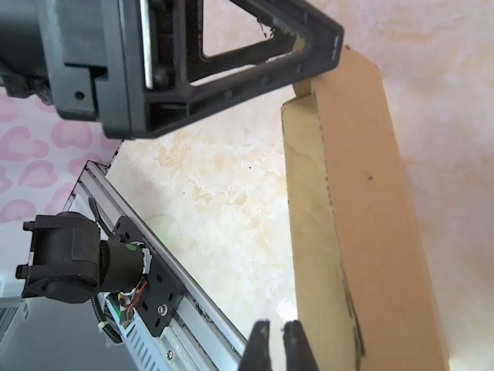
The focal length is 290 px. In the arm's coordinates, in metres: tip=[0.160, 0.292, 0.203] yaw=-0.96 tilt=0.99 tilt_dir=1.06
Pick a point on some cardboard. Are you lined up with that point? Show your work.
Cardboard: pixel (368, 315)
Going straight down, the gripper lands at: (397, 311)
Offset right in the image ≈ 0.023 m (as if seen from straight overhead; perspective puts the point's pixel left of the landing spot)
Offset up in the image ≈ 0.006 m
Image right, in the arm's axes = (cos(yaw), sin(yaw)) = (cos(-0.96), sin(-0.96)) = (0.574, -0.819)
Image up, in the arm's axes = (-sin(yaw), cos(yaw)) = (0.819, 0.574)
Move = offset right * image right + offset up * image up = 0.023 * (0.574, -0.819) + 0.006 * (0.819, 0.574) = (0.018, -0.015) m
Goal = tip + move = (0.160, 0.292) + (0.018, -0.015) = (0.178, 0.277) m
Length of the move = sqrt(0.018^2 + (-0.015)^2) = 0.023 m
Lined up (within 0.02 m)? 0.023 >= 0.02, so no
